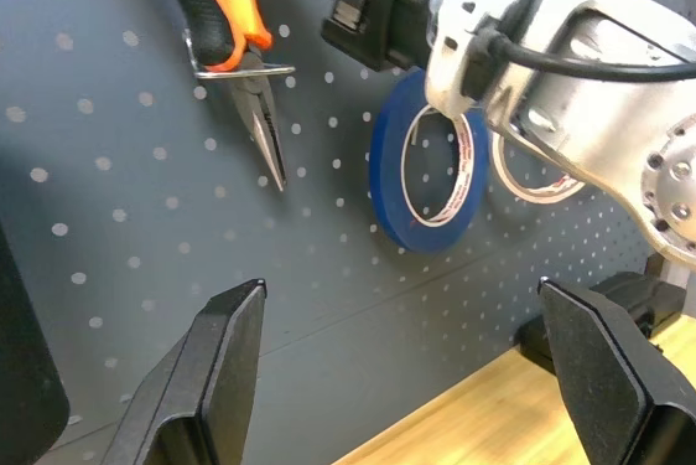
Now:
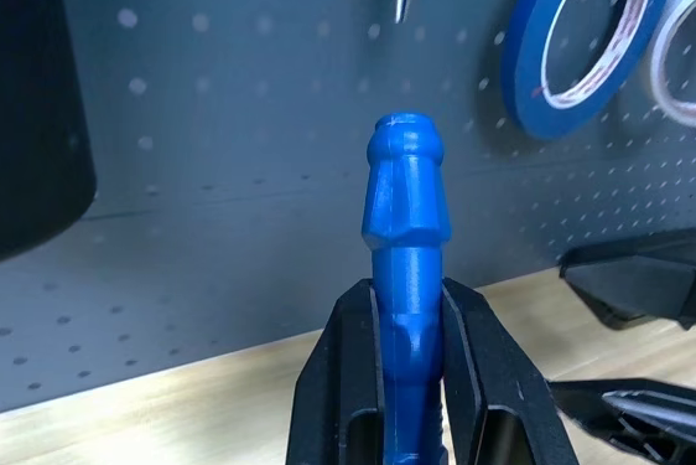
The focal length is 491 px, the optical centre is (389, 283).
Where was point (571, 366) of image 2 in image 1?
[553, 432]
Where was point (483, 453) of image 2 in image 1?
on the gripper
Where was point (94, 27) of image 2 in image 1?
[55, 292]
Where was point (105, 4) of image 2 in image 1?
[60, 274]
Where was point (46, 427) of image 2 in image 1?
out of view
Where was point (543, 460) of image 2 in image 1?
on the gripper
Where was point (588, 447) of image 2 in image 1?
out of view
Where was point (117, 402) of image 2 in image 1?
out of view
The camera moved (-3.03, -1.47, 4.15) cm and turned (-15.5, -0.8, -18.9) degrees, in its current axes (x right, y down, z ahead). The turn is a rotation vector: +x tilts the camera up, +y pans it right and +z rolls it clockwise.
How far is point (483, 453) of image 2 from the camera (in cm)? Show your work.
In image 1: it moves with the camera, so can't triangulate
Estimated depth ≈ 8.9 cm
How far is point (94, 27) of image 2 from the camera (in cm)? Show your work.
In image 1: (55, 292)
Lens distortion: small
With the camera's turn undone = (55, 292) rotated by (15.5, 0.8, 18.9) degrees = (82, 44)
Disparity in y = 44 - 27 = 17 px
Pixels from centre = 44 - 283 = -239 px
Depth = (focal length × move down - pixels from centre × move ahead) / disparity = (491 × (-1.47) - (-239) × 4.15) / 17 = (-721.77 - (-991.85)) / 17 = 270.08 / 17 = 15.9 cm
